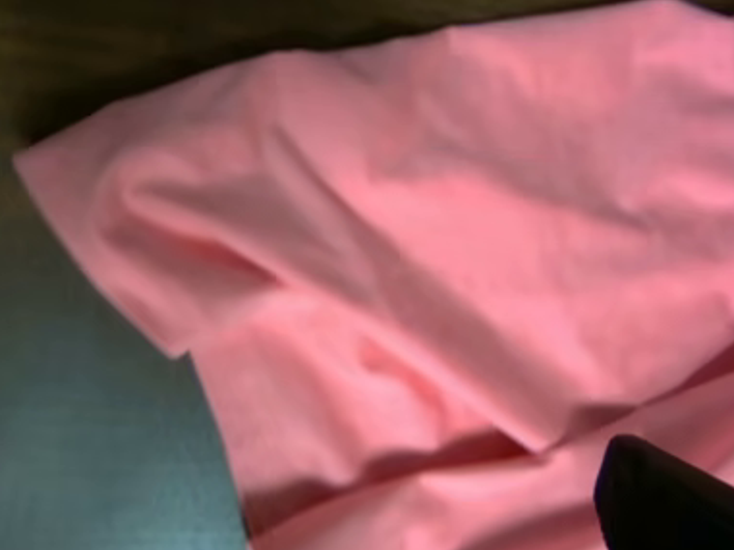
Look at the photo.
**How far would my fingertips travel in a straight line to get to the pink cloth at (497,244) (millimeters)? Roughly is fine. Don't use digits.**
One hundred ninety-five millimetres

